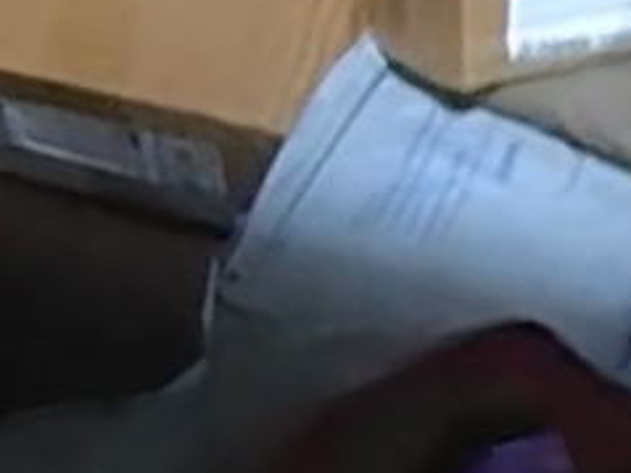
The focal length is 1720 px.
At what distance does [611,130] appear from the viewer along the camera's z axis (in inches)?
28.42

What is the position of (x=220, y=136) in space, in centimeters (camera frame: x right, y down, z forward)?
(-4.3, -4.5, 77.4)

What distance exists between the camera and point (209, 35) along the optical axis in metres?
0.763

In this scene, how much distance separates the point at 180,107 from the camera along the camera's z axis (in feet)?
2.499

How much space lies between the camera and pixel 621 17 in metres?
0.760

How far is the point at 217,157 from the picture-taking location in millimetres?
789

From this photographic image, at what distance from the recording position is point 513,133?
29.50 inches

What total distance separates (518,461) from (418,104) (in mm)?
528

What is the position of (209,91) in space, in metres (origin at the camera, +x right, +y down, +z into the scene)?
(-0.047, -0.064, 0.760)

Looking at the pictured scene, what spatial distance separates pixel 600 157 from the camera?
723 mm

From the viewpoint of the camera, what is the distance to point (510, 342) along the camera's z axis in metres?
0.287

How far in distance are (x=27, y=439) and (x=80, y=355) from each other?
0.290 feet

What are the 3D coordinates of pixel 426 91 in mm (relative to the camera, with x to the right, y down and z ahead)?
(48, -64, 764)

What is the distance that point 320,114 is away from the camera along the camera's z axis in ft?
2.427
